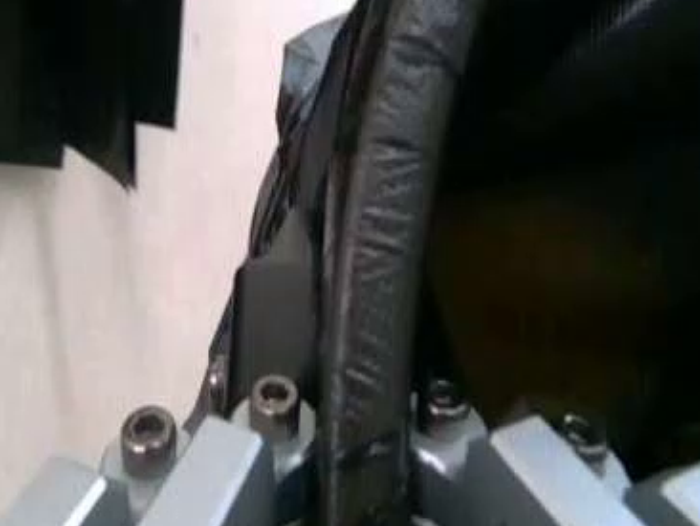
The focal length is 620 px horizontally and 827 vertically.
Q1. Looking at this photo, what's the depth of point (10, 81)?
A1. 0.355 m

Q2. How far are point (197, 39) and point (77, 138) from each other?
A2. 0.164 m

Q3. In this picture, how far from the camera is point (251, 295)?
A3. 0.118 m

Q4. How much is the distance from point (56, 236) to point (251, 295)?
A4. 0.368 m

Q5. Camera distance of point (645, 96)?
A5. 0.144 m

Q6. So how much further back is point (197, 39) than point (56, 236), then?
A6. 0.080 m

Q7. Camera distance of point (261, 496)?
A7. 0.086 m

